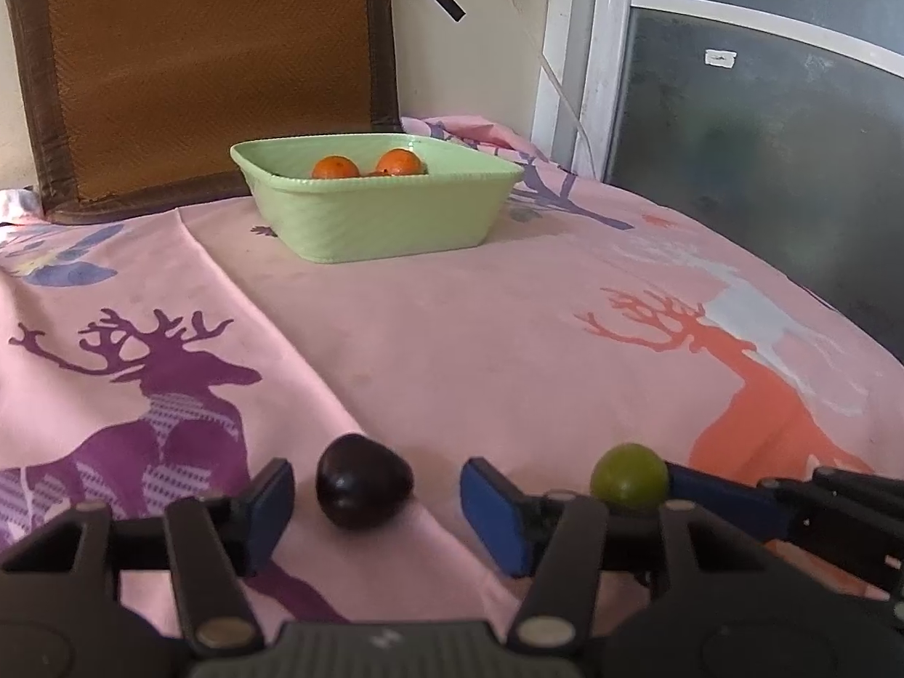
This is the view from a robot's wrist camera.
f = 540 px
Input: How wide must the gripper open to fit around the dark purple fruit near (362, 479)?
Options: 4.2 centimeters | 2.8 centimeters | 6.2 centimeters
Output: 2.8 centimeters
